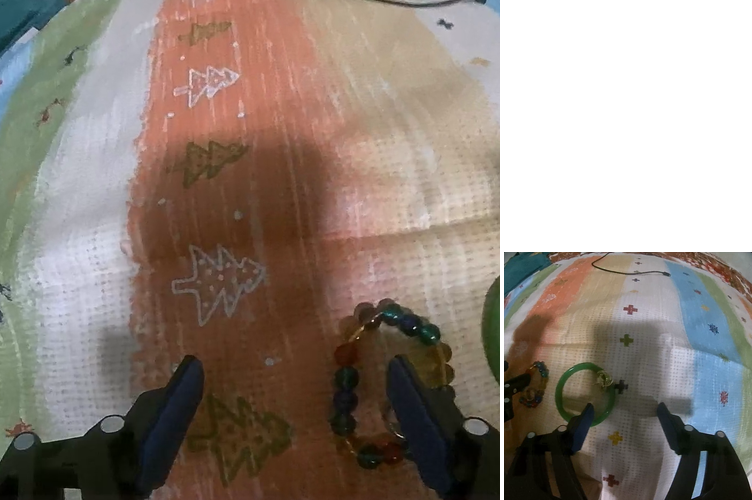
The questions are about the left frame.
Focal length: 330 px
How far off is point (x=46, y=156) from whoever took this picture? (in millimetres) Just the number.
194
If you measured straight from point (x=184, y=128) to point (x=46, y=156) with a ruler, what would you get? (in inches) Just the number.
4.3
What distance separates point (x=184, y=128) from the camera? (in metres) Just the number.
0.175
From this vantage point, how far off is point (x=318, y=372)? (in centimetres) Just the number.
11.9
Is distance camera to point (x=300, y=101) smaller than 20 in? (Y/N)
Y.
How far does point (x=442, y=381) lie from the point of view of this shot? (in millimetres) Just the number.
109
